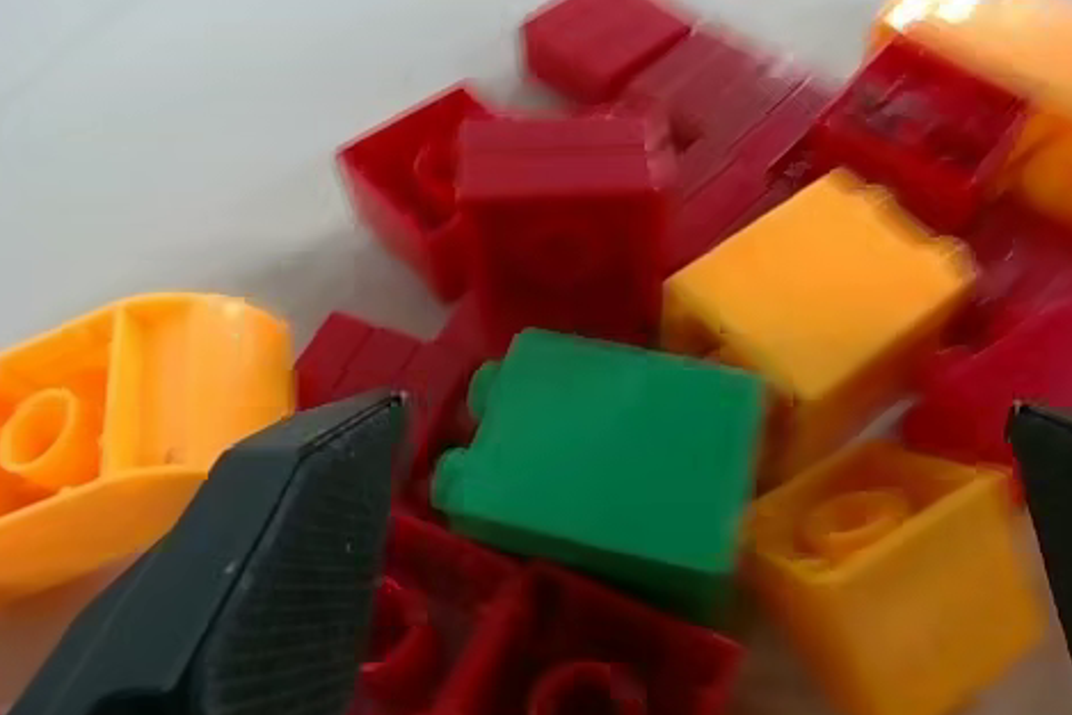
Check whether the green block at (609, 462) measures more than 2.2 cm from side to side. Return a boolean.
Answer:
True
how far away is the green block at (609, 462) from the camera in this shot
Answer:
It's 4.6 in away.
